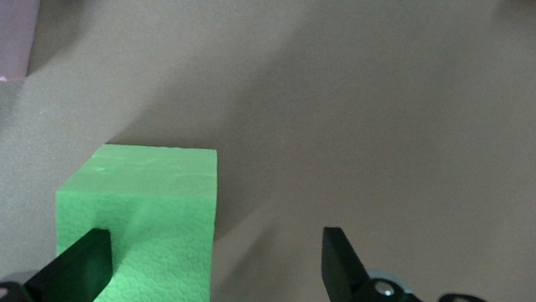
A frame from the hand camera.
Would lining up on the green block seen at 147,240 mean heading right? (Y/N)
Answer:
N.
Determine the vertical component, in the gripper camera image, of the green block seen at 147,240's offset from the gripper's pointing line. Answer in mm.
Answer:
15 mm up in the wrist view.
